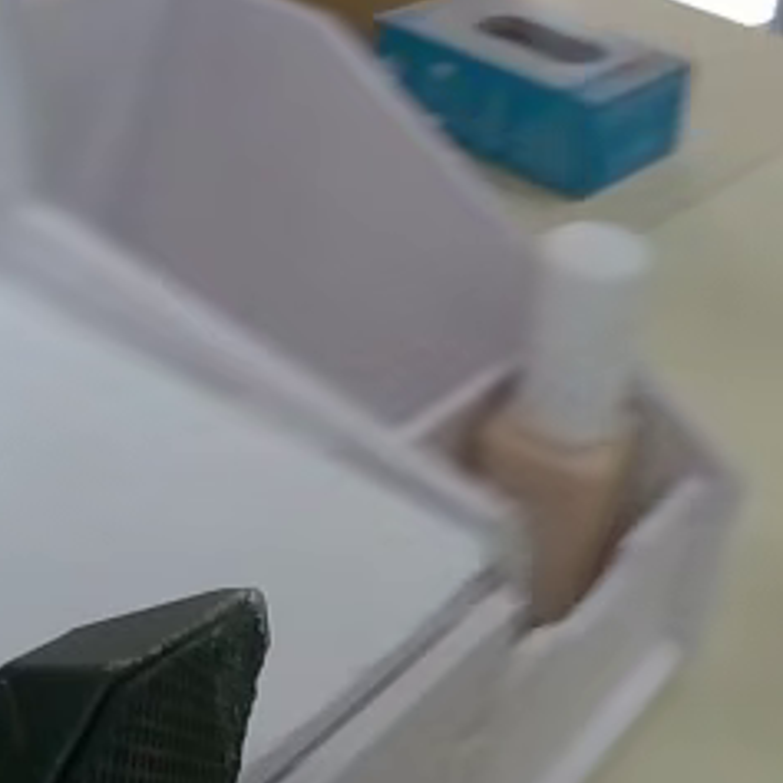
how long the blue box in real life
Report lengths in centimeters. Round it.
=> about 14cm
